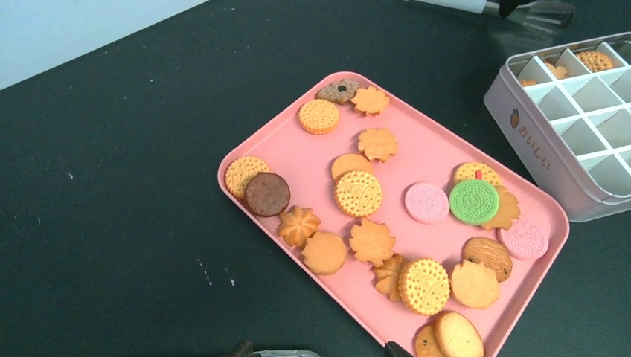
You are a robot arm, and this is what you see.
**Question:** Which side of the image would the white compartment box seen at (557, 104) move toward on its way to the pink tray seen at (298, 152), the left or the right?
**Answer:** left

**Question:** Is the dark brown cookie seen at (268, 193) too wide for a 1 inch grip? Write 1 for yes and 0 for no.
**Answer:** 1

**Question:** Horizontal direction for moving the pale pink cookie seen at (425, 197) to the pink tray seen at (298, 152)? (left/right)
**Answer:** left

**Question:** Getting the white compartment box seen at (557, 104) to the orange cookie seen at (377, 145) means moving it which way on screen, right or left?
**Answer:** left

